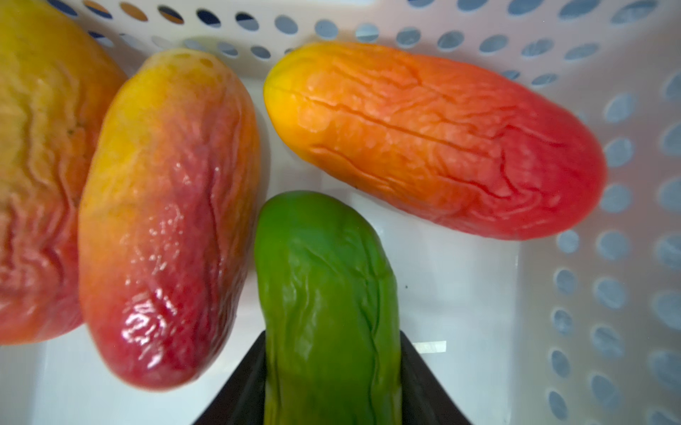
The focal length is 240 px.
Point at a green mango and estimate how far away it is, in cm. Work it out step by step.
Pixel: (327, 285)
Endpoints: (263, 312), (397, 305)
Apparent size = √((397 - 263)² + (312 - 305)²) = 134 px
True size ≈ 4.0 cm
Distance = focal length × true size / apparent size = 240 × 4.0 / 134 = 7.2 cm
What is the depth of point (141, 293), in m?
0.072
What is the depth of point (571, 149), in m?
0.068
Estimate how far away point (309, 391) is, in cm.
6.1
